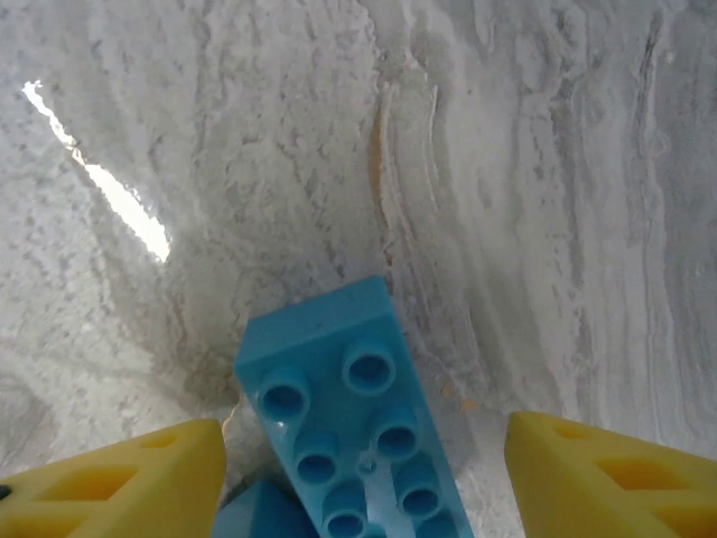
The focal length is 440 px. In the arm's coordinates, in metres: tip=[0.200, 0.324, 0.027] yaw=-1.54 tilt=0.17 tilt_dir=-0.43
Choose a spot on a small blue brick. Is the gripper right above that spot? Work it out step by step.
Small blue brick: at (325, 367)
Where the gripper would land: (365, 435)
Error right in the picture ≈ -0.007 m
Error up in the picture ≈ 0.020 m
Picture right, in the arm's axes = (cos(yaw), sin(yaw)) = (cos(-1.54), sin(-1.54)) = (0.031, -1.000)
Picture up, in the arm's axes = (-sin(yaw), cos(yaw)) = (1.000, 0.031)
Move = error right × picture right + error up × picture up = -0.007 × (0.031, -1.000) + 0.020 × (1.000, 0.031) = (0.020, 0.008) m
New position = tip + move = (0.200, 0.324) + (0.020, 0.008) = (0.220, 0.332) m
Distance to move = √(0.020² + 0.008²) = 0.022 m
Lined up (within 0.02 m)? 0.022 ≥ 0.02, so no
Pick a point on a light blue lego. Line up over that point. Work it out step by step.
Light blue lego: at (262, 512)
Where the gripper would land: (365, 435)
Error right in the picture ≈ -0.024 m
Error up in the picture ≈ -0.020 m
Picture right, in the arm's axes = (cos(yaw), sin(yaw)) = (cos(-1.54), sin(-1.54)) = (0.031, -1.000)
Picture up, in the arm's axes = (-sin(yaw), cos(yaw)) = (1.000, 0.031)
Move = error right × picture right + error up × picture up = -0.024 × (0.031, -1.000) + (-0.020) × (1.000, 0.031) = (-0.021, 0.023) m
New position = tip + move = (0.200, 0.324) + (-0.021, 0.023) = (0.179, 0.347) m
Distance to move = √((-0.021)² + 0.023²) = 0.031 m
Lined up already (within 0.02 m)? 0.031 ≥ 0.02, so no
